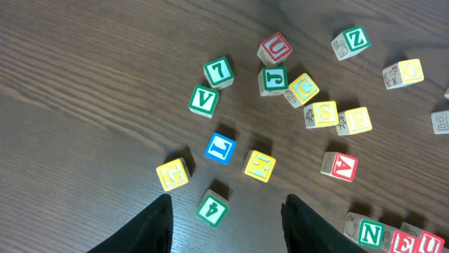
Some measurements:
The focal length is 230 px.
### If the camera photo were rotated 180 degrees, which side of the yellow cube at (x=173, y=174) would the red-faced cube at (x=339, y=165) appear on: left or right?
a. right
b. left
b.

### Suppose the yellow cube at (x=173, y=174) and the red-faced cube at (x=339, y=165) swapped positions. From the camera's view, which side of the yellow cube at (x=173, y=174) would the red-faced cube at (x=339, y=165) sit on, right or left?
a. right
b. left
b.

